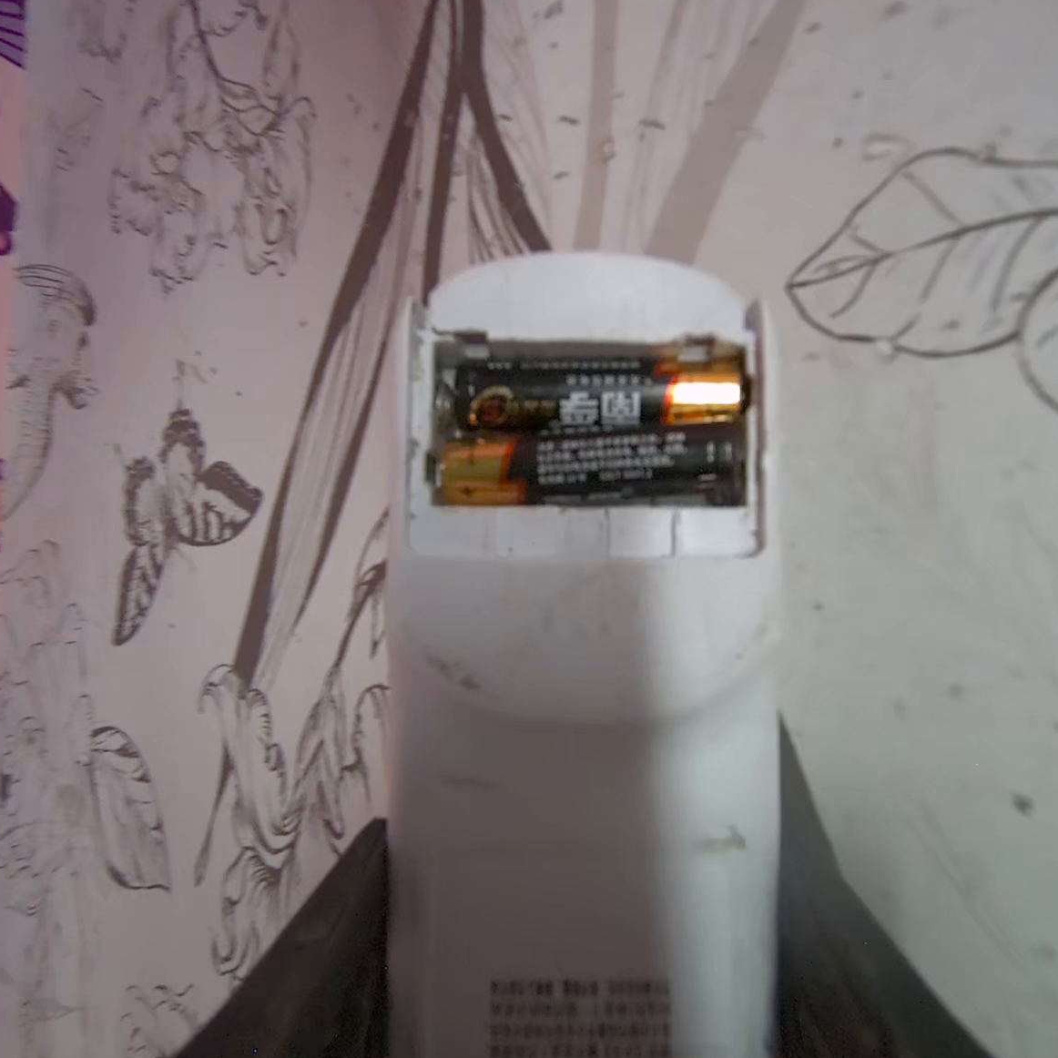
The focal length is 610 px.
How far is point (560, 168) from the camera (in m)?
0.13
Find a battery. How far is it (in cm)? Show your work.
Position in the image: (527, 392)
Edge pixels: (452, 396), (746, 390)
Size in pixels = sqrt((746 - 452)**2 + (396 - 390)**2) = 294 px
Physical size ~ 3.8 cm
Distance = focal length * physical size / size in pixels = 610 * 3.8 / 294 = 7.9 cm
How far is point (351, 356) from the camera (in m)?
0.16
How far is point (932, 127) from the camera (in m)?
0.09
